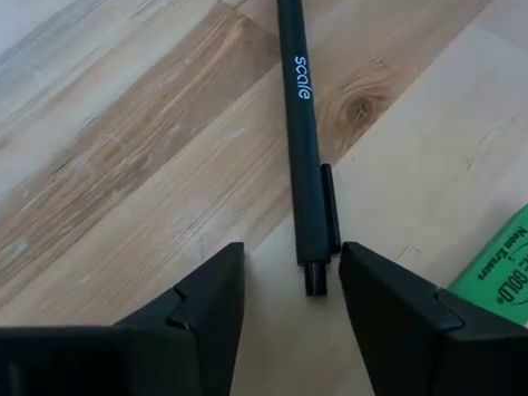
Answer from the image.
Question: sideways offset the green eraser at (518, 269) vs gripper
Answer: right by 6.4 centimeters

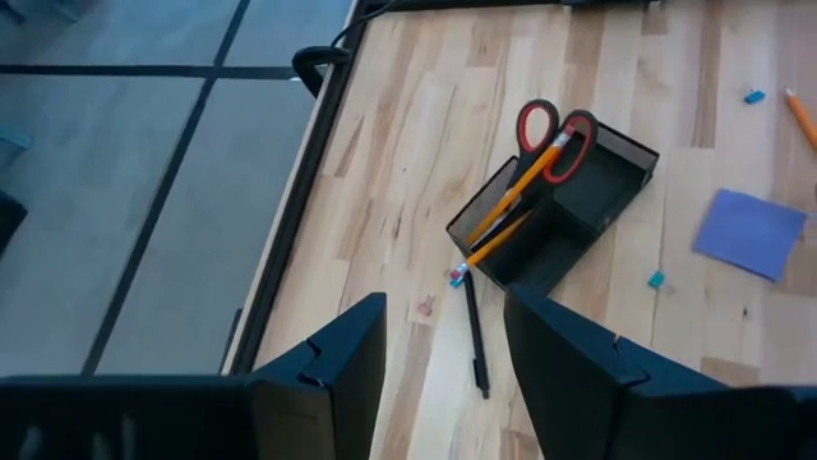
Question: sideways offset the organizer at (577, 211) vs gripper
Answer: right by 17.7 centimeters

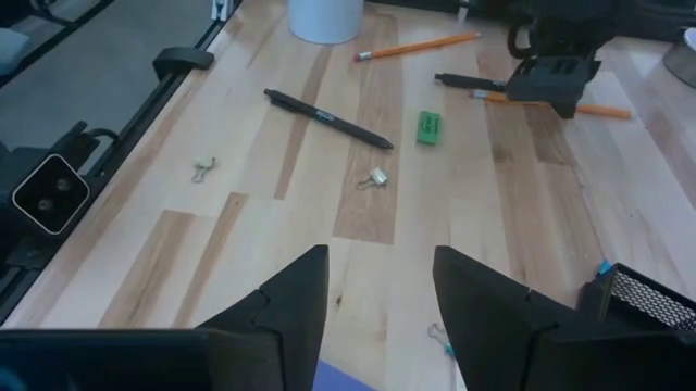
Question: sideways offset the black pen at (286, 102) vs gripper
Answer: left by 7.3 centimeters

